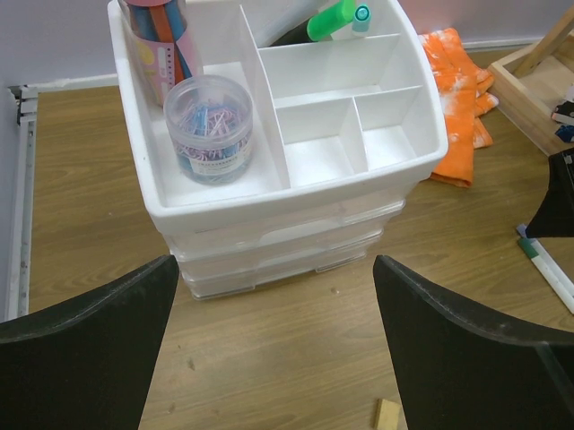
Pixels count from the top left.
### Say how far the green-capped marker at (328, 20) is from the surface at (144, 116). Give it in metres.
0.153

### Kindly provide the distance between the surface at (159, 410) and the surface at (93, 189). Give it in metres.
0.298

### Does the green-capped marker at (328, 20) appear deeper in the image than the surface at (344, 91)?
No.

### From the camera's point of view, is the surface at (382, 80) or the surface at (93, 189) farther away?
surface at (93, 189)

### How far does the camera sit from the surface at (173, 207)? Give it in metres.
0.233

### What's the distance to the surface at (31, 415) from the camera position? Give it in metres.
0.068

